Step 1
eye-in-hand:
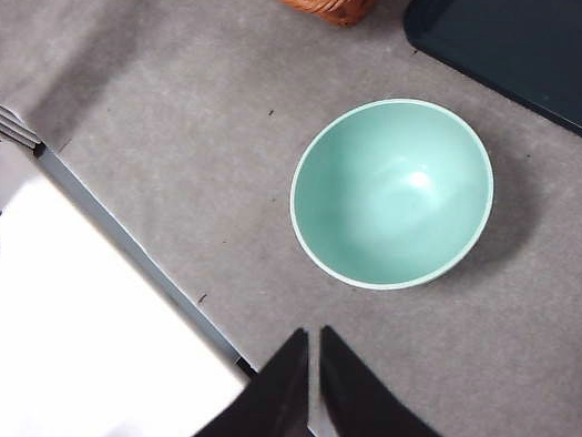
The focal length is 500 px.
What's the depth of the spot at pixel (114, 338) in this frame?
Around 0.390 m

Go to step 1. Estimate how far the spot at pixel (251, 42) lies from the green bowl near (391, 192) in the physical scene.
Around 0.197 m

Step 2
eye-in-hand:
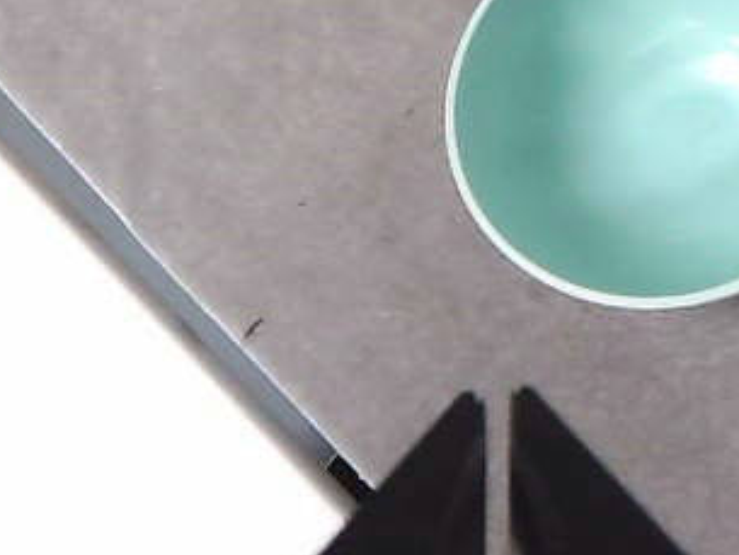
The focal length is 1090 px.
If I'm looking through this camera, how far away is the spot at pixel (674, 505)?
Around 0.311 m

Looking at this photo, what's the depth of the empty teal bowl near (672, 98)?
Around 0.332 m

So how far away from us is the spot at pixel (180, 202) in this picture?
Around 0.408 m

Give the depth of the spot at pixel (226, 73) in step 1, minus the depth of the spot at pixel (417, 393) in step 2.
0.087 m

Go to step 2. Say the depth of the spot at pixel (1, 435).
Around 0.415 m

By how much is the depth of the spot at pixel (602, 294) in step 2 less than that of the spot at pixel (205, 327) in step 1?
0.080 m

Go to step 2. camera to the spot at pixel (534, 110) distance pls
Around 0.330 m

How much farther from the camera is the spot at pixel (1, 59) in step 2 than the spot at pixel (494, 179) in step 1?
0.135 m

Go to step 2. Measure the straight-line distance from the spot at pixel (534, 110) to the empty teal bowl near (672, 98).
Around 0.045 m

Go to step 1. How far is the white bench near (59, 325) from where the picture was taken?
Around 0.413 m

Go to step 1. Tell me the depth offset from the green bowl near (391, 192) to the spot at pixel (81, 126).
Around 0.138 m

